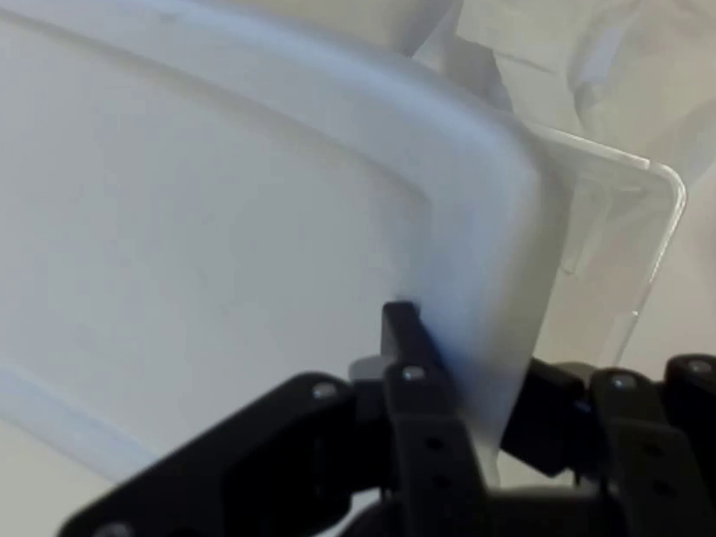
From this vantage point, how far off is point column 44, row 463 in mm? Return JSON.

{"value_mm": 444}

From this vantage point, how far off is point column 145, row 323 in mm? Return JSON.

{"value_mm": 215}

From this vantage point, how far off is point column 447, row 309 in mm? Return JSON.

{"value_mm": 157}

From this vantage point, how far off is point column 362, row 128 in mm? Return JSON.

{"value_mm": 171}

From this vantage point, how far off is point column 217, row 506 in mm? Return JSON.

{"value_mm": 89}

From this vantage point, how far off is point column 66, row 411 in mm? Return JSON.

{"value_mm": 227}

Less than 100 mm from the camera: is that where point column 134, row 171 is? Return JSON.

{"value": false}

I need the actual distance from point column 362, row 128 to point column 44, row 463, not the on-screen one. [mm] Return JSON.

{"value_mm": 398}

